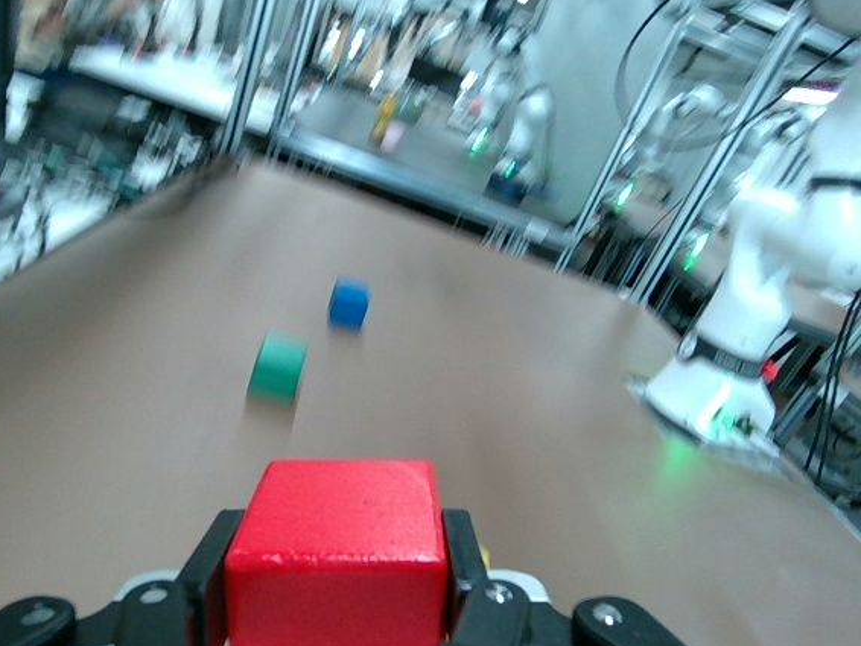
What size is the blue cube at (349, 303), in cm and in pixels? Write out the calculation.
Physical span ≈ 6.9 cm
Edges: (344, 325), (355, 280)
Apparent span = √((355 - 344)² + (325 - 280)²) = 46 px
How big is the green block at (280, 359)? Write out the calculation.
Physical span ≈ 6.9 cm
Edges: (270, 396), (286, 337)
Apparent span = √((286 - 270)² + (396 - 337)²) = 61 px
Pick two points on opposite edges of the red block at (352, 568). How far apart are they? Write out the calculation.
Physical span ≈ 4.5 cm
Edges: (227, 568), (447, 568)
Apparent span = 447 - 227 = 220 px
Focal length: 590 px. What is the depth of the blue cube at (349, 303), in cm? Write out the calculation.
Depth = focal length · physical span / apparent span = 590 · 6.9 / 46 = 88.5 cm
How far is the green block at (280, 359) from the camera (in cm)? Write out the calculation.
Depth = focal length · physical span / apparent span = 590 · 6.9 / 61 = 66.7 cm
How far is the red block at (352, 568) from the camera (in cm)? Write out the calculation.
Depth = focal length · physical span / apparent span = 590 · 4.5 / 220 = 12.1 cm
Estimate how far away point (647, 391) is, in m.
1.030
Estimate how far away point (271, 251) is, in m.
1.059
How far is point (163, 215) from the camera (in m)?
1.041
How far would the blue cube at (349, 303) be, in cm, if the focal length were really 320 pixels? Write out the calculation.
Depth = focal length · physical span / apparent span = 320 · 6.9 / 46 = 48.0 cm
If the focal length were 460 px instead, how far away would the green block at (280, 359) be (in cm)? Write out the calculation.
Depth = focal length · physical span / apparent span = 460 · 6.9 / 61 = 52.0 cm
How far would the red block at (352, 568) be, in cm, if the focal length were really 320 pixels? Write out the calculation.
Depth = focal length · physical span / apparent span = 320 · 4.5 / 220 = 6.5 cm
